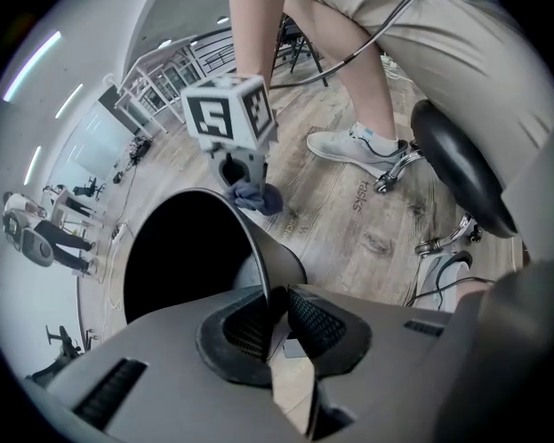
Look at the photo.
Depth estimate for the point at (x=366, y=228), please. Its depth is about 0.299 metres.
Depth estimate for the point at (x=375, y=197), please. Its depth is about 0.316 metres.
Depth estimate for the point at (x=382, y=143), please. Its depth is about 0.239 metres.
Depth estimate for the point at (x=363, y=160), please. Its depth is about 0.303 metres.
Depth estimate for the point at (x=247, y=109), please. Its depth is about 0.105 metres.
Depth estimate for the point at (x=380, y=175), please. Its depth is about 0.301 metres.
